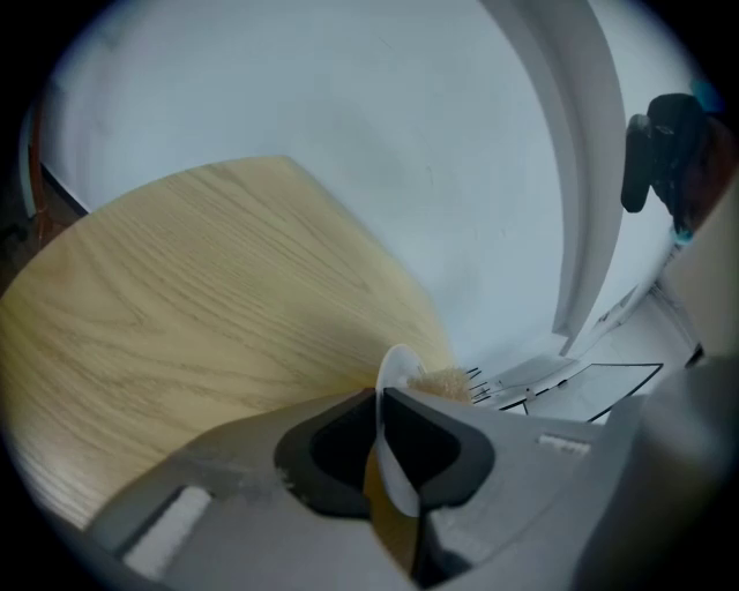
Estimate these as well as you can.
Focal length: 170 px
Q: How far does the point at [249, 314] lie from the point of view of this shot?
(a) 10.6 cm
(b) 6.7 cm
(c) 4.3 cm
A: (a)
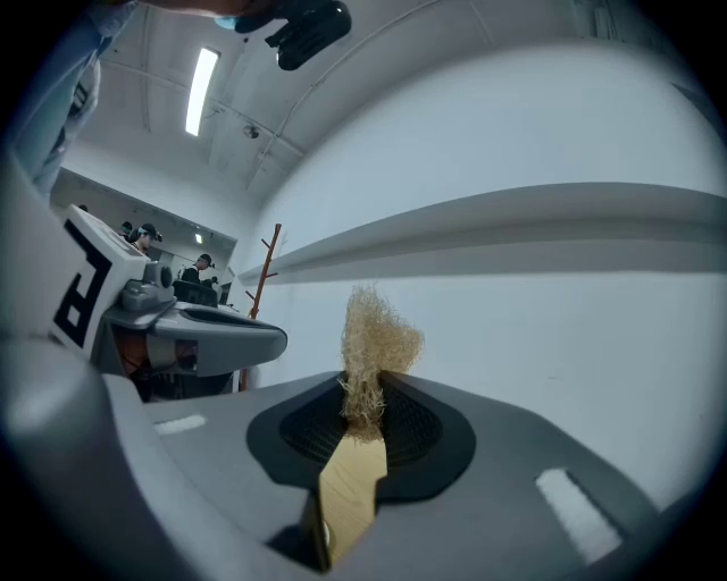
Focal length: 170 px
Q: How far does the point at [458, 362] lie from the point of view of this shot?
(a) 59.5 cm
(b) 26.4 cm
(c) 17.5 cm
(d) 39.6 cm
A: (d)
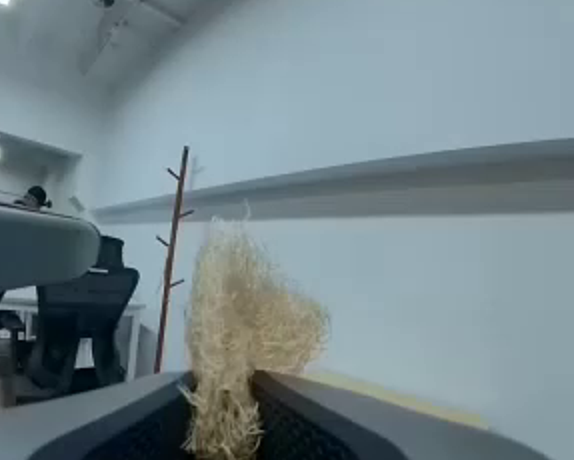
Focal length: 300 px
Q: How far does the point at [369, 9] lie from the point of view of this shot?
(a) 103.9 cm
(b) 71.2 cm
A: (a)
